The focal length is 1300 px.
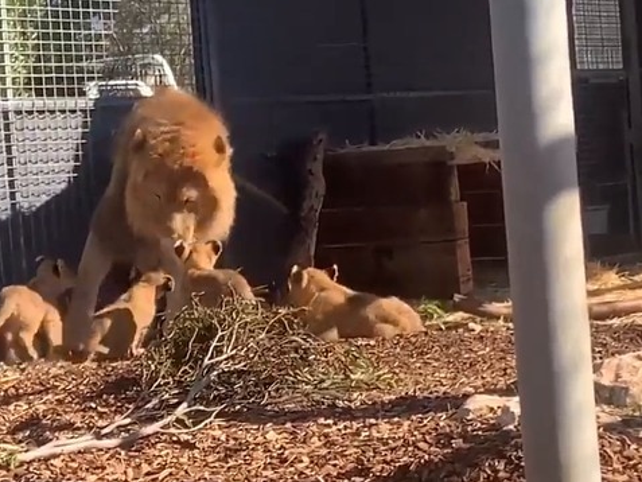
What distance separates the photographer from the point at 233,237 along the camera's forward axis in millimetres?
8904

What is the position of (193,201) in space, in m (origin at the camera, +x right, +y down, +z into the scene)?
(-0.72, -0.22, 7.32)

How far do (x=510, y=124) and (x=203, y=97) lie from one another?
6.25 meters

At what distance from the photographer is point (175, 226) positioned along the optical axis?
7.31 m

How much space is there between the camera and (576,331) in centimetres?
284

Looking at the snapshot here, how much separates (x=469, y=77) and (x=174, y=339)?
19.3ft

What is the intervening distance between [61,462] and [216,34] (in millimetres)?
4996

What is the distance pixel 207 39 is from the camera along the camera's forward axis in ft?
29.0

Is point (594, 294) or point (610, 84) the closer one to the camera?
point (594, 294)

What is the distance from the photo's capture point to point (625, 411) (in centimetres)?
423

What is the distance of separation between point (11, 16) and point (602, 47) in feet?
18.4

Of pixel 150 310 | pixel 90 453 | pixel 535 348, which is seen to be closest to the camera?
pixel 535 348

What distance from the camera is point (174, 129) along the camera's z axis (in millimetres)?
7250

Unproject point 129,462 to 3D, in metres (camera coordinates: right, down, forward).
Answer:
(-0.63, 0.73, 4.32)

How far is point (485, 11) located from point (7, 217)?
4.90 m

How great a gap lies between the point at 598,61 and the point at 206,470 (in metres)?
8.10

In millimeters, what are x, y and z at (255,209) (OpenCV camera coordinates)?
(-456, -219, 9006)

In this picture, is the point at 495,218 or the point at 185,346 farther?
the point at 495,218

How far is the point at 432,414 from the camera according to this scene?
4506mm

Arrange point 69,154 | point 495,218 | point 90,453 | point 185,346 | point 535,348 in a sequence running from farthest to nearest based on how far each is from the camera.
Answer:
point 495,218 > point 69,154 > point 185,346 > point 90,453 > point 535,348

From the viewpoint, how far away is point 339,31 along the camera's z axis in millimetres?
9834

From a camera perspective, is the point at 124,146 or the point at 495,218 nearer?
the point at 124,146

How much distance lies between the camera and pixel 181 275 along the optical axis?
277 inches
